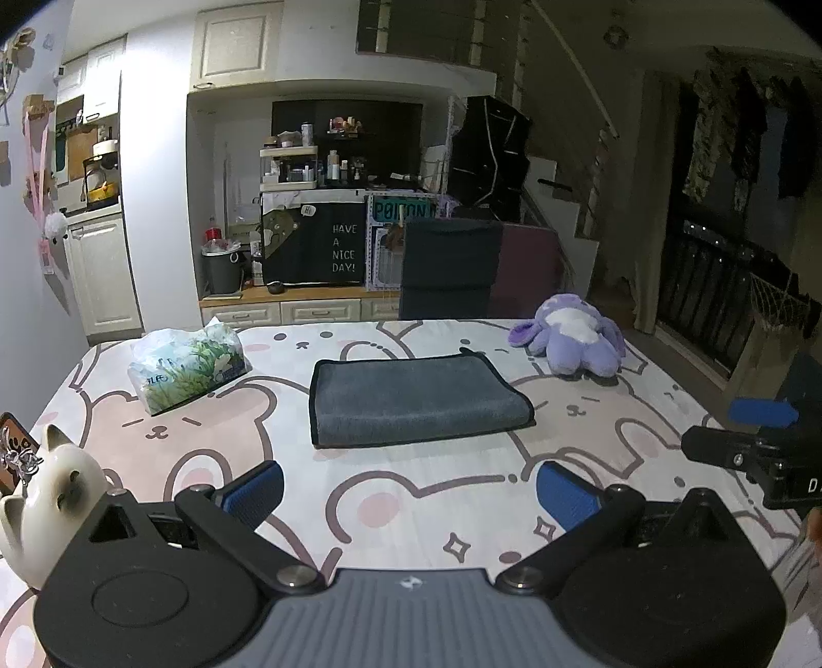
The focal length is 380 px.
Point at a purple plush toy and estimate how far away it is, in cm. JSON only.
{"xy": [569, 330], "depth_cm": 66.2}
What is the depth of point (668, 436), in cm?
52.0
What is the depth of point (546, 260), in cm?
211.7
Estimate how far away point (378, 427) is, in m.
0.472
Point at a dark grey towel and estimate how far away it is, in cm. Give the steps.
Position in the image: (366, 402)
Endpoints: (309, 406), (513, 389)
Span in pixels = √((513 - 309)² + (406 - 389)²) = 205 px
Real span ≈ 30.1 cm
Depth = focal length · real span / span in pixels = 380 · 30.1 / 205 = 55.8 cm
